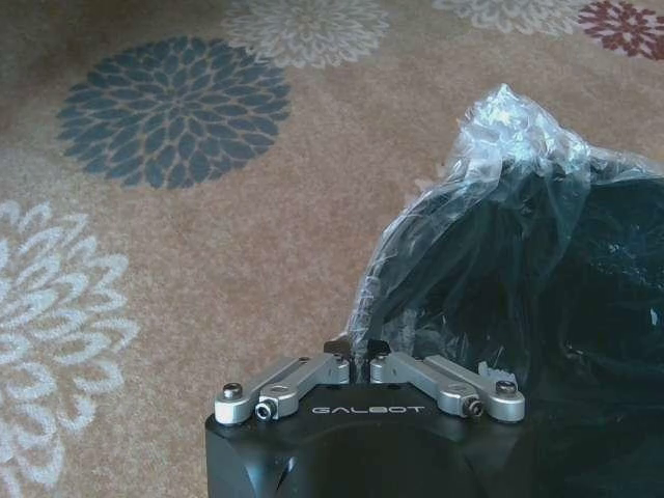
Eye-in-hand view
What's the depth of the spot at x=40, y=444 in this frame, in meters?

0.415 m.

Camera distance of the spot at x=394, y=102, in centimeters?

70.7 cm.

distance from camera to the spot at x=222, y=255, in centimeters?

53.8 cm.

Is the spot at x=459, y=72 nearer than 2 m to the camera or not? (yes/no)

Yes.

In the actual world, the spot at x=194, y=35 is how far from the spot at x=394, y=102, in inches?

16.3 in.

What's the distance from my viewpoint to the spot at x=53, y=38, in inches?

29.8 in.

